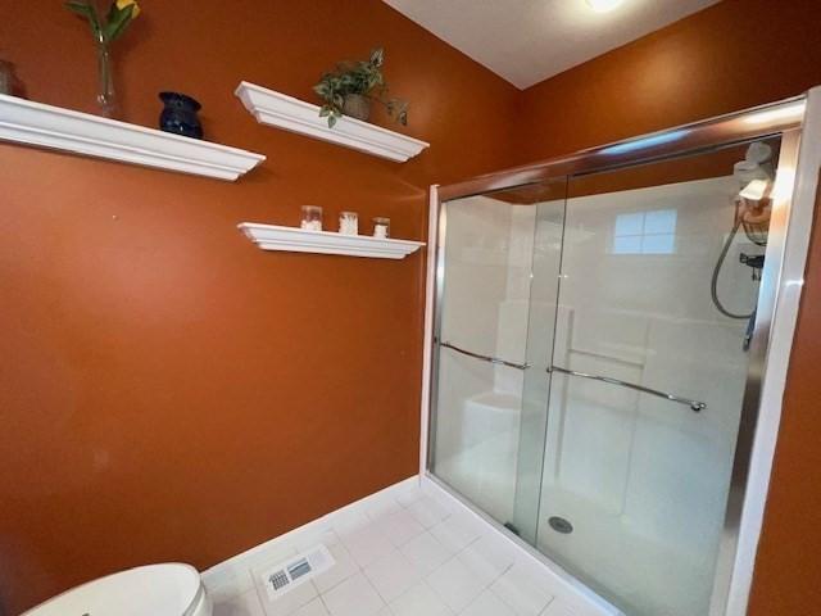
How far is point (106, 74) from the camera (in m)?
0.854
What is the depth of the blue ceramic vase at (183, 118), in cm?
93.1
